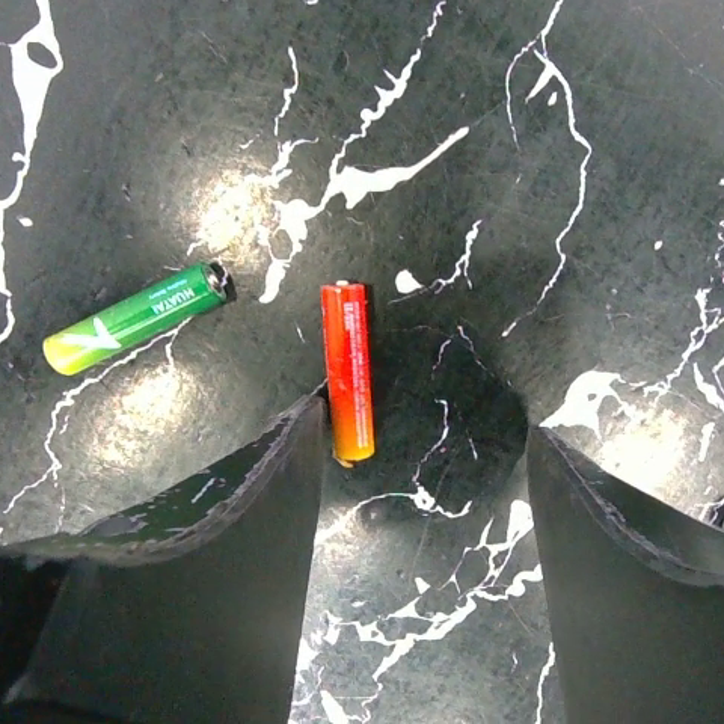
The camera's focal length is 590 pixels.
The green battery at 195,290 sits 6.7 centimetres from the gripper's fingertips.
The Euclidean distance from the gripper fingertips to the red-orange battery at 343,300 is 4.2 centimetres.
